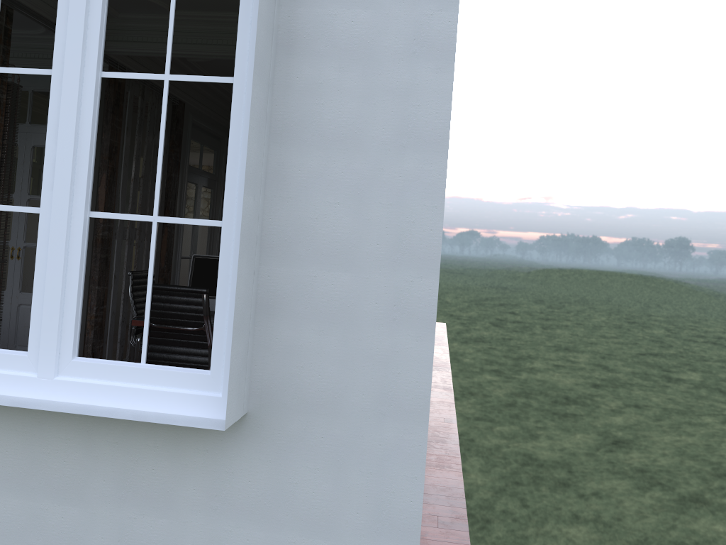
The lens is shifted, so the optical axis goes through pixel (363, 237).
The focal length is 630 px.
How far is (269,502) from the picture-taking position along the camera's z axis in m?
2.42

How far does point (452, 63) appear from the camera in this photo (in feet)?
7.82

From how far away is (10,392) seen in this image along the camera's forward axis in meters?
2.41

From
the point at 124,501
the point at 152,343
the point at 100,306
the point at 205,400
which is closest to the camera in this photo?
the point at 205,400

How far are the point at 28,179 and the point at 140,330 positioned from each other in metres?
1.79

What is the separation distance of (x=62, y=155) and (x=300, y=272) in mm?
1021

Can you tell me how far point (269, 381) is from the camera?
2433 millimetres

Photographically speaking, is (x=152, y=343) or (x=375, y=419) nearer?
(x=375, y=419)

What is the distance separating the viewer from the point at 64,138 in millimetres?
2420

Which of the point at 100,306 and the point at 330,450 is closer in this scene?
the point at 330,450

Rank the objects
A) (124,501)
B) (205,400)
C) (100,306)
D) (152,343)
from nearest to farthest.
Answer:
(205,400) < (124,501) < (152,343) < (100,306)

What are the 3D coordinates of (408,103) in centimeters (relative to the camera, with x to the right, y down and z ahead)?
(17, -51, 240)

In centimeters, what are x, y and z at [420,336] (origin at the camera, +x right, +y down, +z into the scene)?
(22, 37, 237)

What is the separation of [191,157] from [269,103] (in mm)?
5042

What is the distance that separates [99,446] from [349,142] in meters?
1.56

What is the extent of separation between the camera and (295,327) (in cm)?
243

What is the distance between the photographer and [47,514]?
253 cm

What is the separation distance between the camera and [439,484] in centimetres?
371

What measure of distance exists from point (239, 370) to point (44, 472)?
38.6 inches

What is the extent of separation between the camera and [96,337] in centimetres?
533

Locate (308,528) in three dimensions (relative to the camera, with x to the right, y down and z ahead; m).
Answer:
(-0.21, 1.11, 2.40)

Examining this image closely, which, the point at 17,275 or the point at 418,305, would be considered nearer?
the point at 418,305

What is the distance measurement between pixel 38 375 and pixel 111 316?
3398mm
